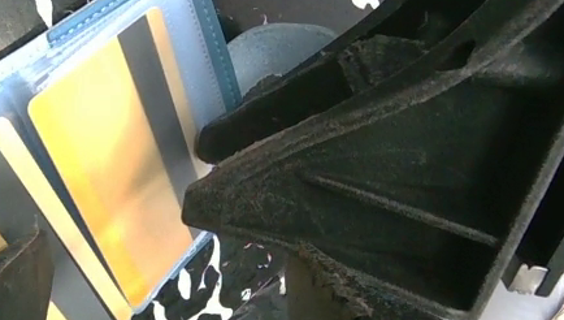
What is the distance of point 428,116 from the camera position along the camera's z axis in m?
0.139

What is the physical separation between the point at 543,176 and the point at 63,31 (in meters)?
0.123

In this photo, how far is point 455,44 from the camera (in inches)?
5.22

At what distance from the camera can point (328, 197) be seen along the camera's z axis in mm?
151

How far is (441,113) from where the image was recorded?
139mm

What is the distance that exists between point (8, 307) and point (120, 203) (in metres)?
0.070

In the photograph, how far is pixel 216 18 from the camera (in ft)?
0.621

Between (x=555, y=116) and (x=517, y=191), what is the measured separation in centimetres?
1.9

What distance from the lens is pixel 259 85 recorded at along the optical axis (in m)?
0.216

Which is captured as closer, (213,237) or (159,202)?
(159,202)

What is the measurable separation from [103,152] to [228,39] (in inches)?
2.72

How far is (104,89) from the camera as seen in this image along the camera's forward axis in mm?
157

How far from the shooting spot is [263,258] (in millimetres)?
257

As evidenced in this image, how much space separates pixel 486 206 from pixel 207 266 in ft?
0.386

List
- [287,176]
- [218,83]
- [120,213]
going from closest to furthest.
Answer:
[287,176] < [120,213] < [218,83]

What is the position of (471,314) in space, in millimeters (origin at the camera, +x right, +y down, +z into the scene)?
(46, 38, 149)

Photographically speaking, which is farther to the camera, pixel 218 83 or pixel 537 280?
pixel 218 83

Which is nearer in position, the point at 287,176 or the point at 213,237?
the point at 287,176

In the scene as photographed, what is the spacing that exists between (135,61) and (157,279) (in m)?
0.078

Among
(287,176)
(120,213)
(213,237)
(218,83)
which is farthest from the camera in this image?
(213,237)

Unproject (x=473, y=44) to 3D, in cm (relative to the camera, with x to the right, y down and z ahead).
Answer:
(3.9, -2.4, 12.9)

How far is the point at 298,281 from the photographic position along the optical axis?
5.41 inches

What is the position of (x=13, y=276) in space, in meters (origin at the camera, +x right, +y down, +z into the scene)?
(-0.055, 0.024, 0.107)
